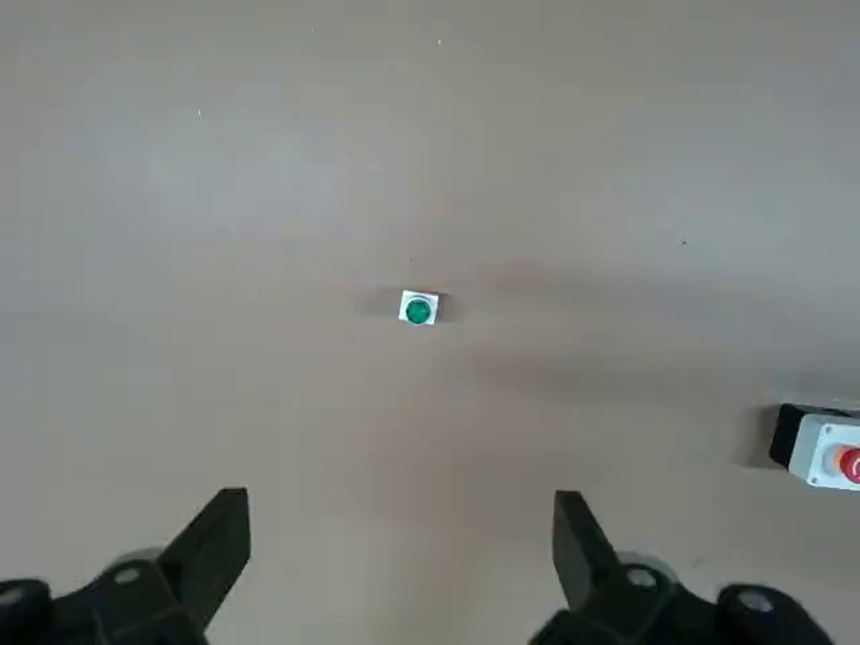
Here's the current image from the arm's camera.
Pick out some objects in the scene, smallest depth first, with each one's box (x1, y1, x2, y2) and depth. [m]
white cube: [399, 290, 439, 327]; 0.509 m
emergency stop button box: [769, 404, 860, 492]; 0.545 m

